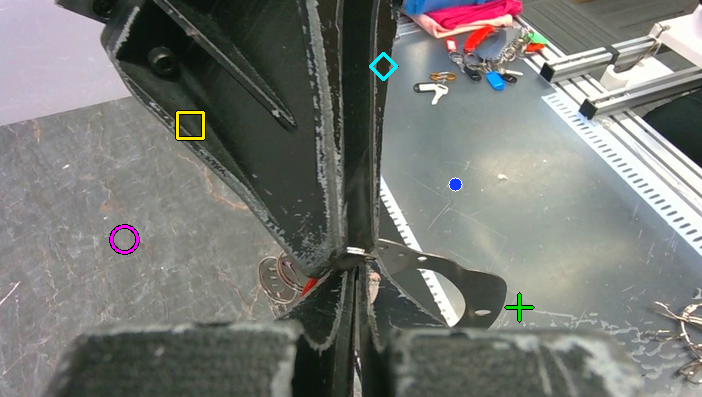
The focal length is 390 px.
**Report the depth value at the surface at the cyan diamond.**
11 centimetres

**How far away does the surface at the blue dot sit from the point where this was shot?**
57 centimetres

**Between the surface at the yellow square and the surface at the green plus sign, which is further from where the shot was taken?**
The surface at the green plus sign

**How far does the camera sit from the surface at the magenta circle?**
54 centimetres

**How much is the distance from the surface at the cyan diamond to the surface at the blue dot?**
48 centimetres

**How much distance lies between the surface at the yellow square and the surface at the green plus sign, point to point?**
45 centimetres

